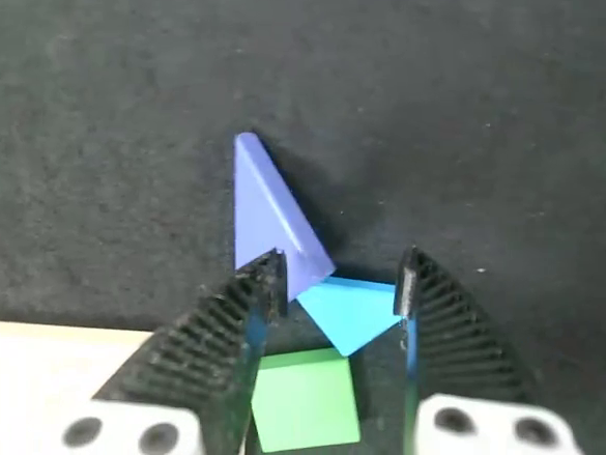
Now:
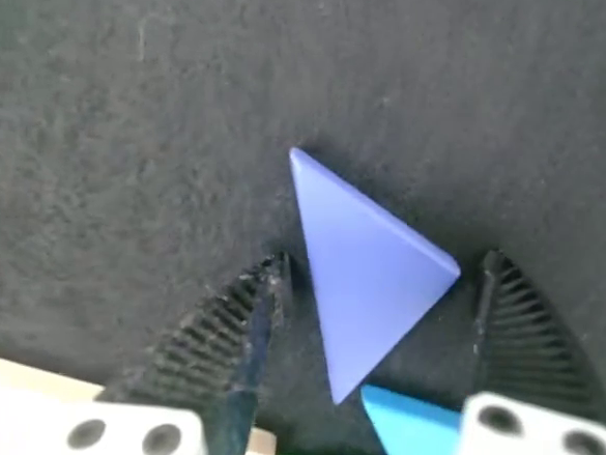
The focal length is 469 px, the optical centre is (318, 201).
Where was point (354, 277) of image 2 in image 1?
[253, 191]
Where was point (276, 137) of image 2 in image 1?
[168, 101]
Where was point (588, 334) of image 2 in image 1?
[461, 197]
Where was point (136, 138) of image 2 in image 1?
[71, 128]
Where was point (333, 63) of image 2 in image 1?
[189, 35]
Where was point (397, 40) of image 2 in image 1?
[229, 5]
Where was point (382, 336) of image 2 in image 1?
[290, 234]
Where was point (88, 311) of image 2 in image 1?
[78, 270]
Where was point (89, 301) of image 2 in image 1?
[76, 262]
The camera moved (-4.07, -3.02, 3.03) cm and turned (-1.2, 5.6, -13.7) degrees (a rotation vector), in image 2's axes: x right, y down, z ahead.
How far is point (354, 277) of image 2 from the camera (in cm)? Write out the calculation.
Match in image 1: (253, 191)
Lens distortion: small
Corrected for the turn = (253, 191) rotated by (1.2, -5.6, 13.7) degrees = (211, 160)
Disparity in x = 211 − 354 = -143 px
Pixels from centre = 211 − 318 = -107 px
Depth = (focal length × move right − pixels from centre × move ahead) ÷ disparity = (469 × (-4.07) − (-107) × 3.03) ÷ (-143) = (-1908.83 − (-324.21)) ÷ (-143) = -1584.62 ÷ (-143) = 11.1 cm
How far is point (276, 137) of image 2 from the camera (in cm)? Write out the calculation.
Match in image 1: (168, 101)
Lens distortion: small
Corrected for the turn = (168, 101) rotated by (1.2, -5.6, 13.7) degrees = (146, 47)
Disparity in x = 146 − 276 = -130 px
Pixels from centre = 146 − 318 = -172 px
Depth = (focal length × move right − pixels from centre × move ahead) ÷ disparity = (469 × (-4.07) − (-172) × 3.03) ÷ (-130) = (-1908.83 − (-521.16)) ÷ (-130) = -1387.67 ÷ (-130) = 10.7 cm
